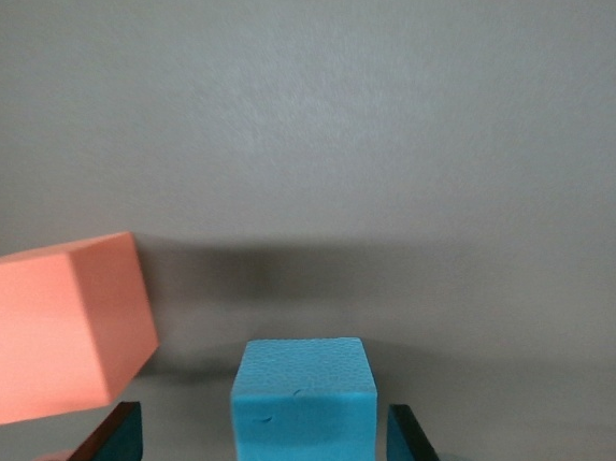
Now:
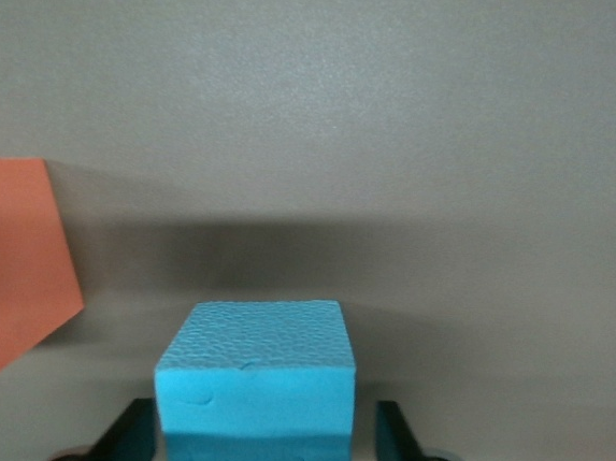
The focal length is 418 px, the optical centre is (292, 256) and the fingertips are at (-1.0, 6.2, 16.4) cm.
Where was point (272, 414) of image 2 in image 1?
[316, 428]
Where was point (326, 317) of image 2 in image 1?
[351, 352]
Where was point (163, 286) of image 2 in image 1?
[219, 327]
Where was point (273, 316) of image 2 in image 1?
[310, 352]
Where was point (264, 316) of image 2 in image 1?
[303, 352]
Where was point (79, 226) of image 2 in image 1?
[156, 283]
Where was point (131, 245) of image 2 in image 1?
[196, 297]
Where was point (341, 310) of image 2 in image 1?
[362, 345]
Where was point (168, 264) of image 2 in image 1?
[224, 310]
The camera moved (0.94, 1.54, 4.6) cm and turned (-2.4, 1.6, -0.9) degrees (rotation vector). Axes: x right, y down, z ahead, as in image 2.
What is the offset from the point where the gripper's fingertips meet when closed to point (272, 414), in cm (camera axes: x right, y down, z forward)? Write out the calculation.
In image 1: (316, 428)
Lens distortion: small
Without the rotation = (316, 428) rotated by (2.4, -1.6, 0.9) degrees = (301, 408)
Disparity in x = 301 - 272 = 29 px
Pixels from centre = 301 - 292 = 9 px
Depth = (focal length * move right - pixels from centre * move ahead) / disparity = (418 * 0.94 - 9 * 4.6) / 29 = (392.92 - 41.4) / 29 = 351.52 / 29 = 12.1 cm
Right of the camera = (x - centre x) * depth / focal length = (272 - 292) * 12.1 / 418 = -0.6 cm
Down from the camera = (y - centre y) * depth / focal length = (414 - 256) * 12.1 / 418 = 4.6 cm
Offset = (right, down, depth) - fingertips = (-0.6, 4.6, 12.1) - (-1.0, 6.2, 16.4) = (0.4, -1.6, -4.3) cm
Between the fingers? no
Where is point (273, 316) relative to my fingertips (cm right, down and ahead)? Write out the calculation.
In image 1: (310, 352)
Lens distortion: small
Without the rotation = (310, 352) rotated by (2.4, -1.6, 0.9) degrees = (297, 334)
Disparity in x = 297 - 273 = 24 px
Pixels from centre = 297 - 292 = 5 px
Depth = (focal length * move right - pixels from centre * move ahead) / disparity = (418 * 0.94 - 5 * 4.6) / 24 = (392.92 - 23) / 24 = 369.92 / 24 = 15.4 cm
Right of the camera = (x - centre x) * depth / focal length = (273 - 292) * 15.4 / 418 = -0.7 cm
Down from the camera = (y - centre y) * depth / focal length = (316 - 256) * 15.4 / 418 = 2.2 cm
Offset = (right, down, depth) - fingertips = (-0.7, 2.2, 15.4) - (-1.0, 6.2, 16.4) = (0.3, -4.0, -1.0) cm
Between the fingers? no
